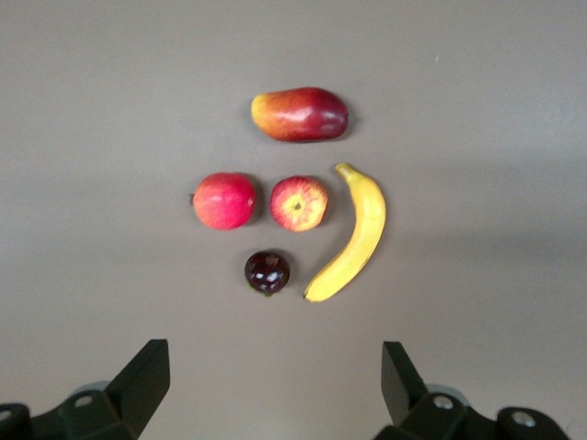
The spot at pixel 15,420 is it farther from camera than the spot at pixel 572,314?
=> nope
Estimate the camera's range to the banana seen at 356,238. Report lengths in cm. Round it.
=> approx. 46 cm
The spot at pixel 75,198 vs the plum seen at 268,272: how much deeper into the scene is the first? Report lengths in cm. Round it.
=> approx. 9 cm
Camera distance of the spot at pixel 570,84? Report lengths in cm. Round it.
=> approx. 42 cm
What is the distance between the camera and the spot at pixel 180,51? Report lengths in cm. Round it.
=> approx. 49 cm
